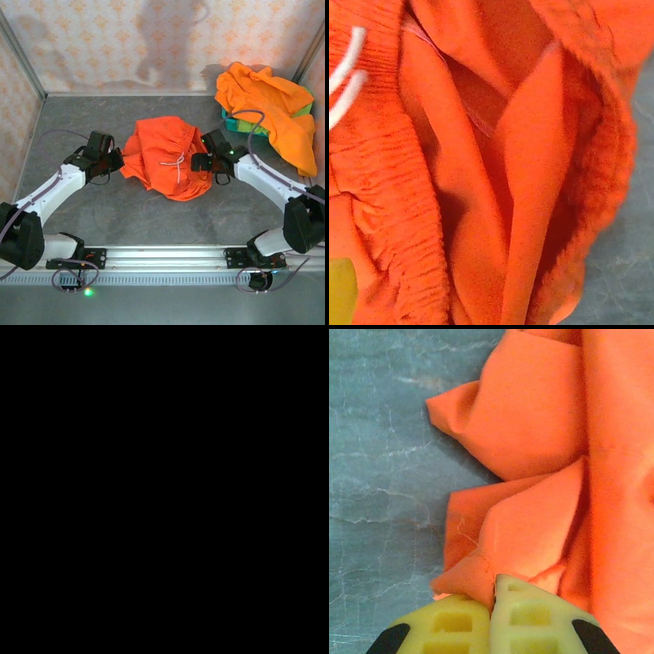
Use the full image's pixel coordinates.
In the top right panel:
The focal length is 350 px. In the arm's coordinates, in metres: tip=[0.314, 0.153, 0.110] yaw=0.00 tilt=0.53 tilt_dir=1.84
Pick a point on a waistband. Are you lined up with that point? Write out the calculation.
Waistband: at (393, 200)
Spot straight below the gripper: (529, 237)
Gap right in the picture ≈ -0.064 m
Gap up in the picture ≈ 0.012 m
Picture right, in the arm's axes = (cos(yaw), sin(yaw)) = (cos(0.00), sin(0.00)) = (1.000, 0.000)
Picture up, in the arm's axes = (-sin(yaw), cos(yaw)) = (0.000, 1.000)
Move = gap right × picture right + gap up × picture up = -0.064 × (1.000, 0.000) + 0.012 × (0.000, 1.000) = (-0.064, 0.012) m
Target = tip + move = (0.314, 0.153) + (-0.064, 0.012) = (0.250, 0.165) m
Distance to move = √((-0.064)² + 0.012²) = 0.065 m
Lined up (within 0.02 m)? 0.065 ≥ 0.02, so no
